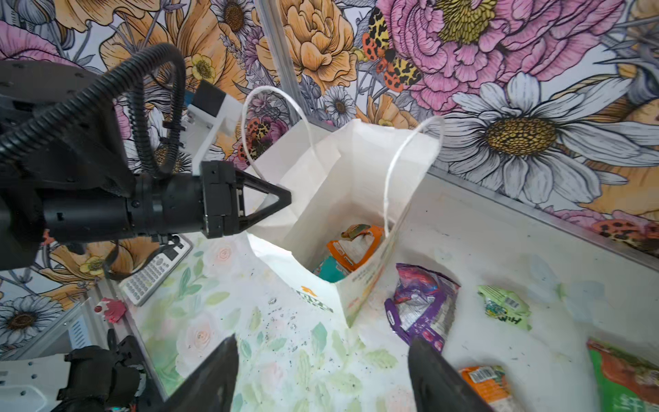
are your jaws left of the green packet at (506, 308)?
Answer: Yes.
Does a 500 millimetres forward stroke of the gripper carry the fingertips past the purple snack packet at (419, 309)?
Answer: Yes.
Considering the location of the green packet at (506, 308), what displacement along the camera's left/right, up/down and forward/back would the purple snack packet at (419, 309) need to reach it? [millimeters]
Answer: 121 millimetres to the right / 12 millimetres up / 26 millimetres back.
